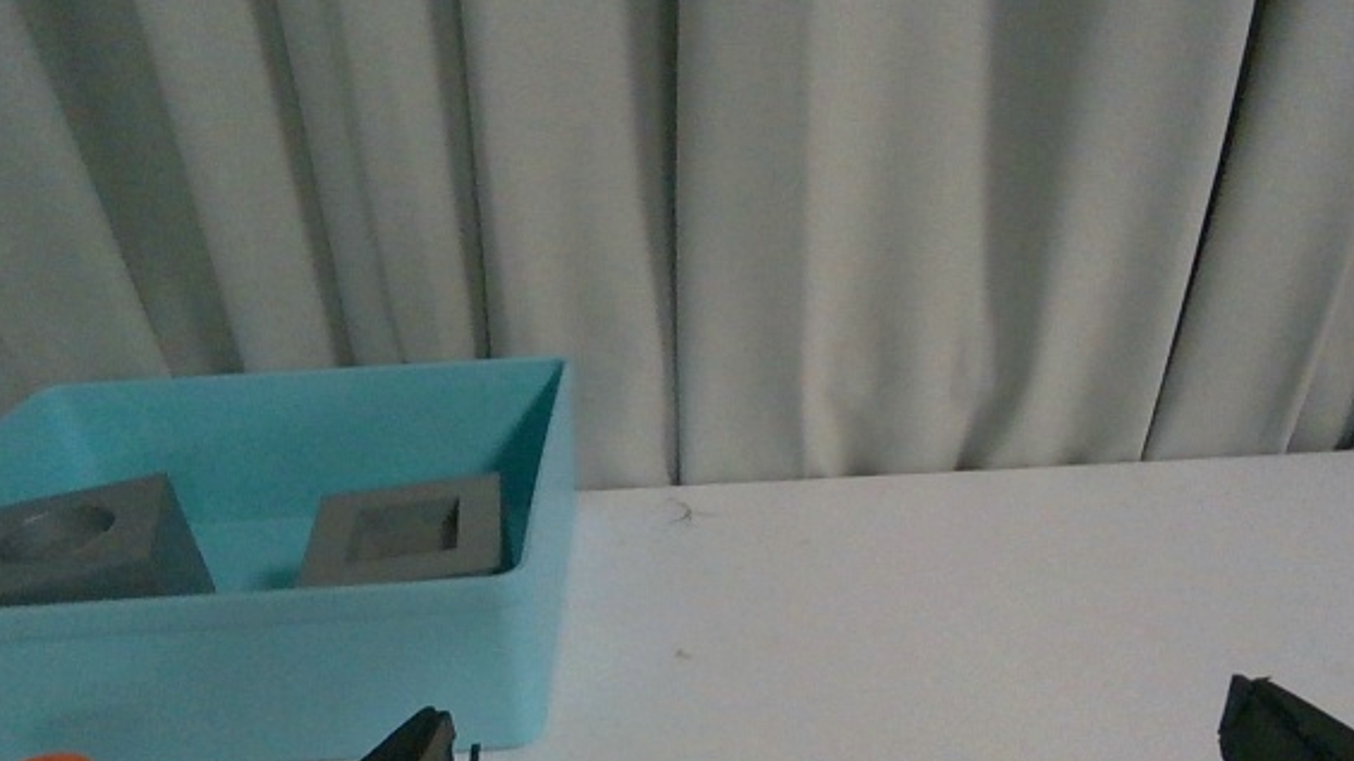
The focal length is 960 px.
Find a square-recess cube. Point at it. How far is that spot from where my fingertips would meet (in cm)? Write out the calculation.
Where the fingertips would meet: at (798, 716), depth ~ 10.0 cm
Square-recess cube: at (438, 527), depth ~ 46.6 cm
Ahead = object depth - fingertip depth = 46.6 - 10.0 = 36.6 cm
Right of the fingertips ~ -14.7 cm
Down from the fingertips ~ -1.0 cm
Distance = sqrt(ahead**2 + right**2 + down**2) = sqrt(36.6**2 + (-14.7)**2 + (-1.0)**2) = 39.5 cm
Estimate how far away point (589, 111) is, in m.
0.52
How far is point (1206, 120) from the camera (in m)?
0.53
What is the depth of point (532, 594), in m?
0.41
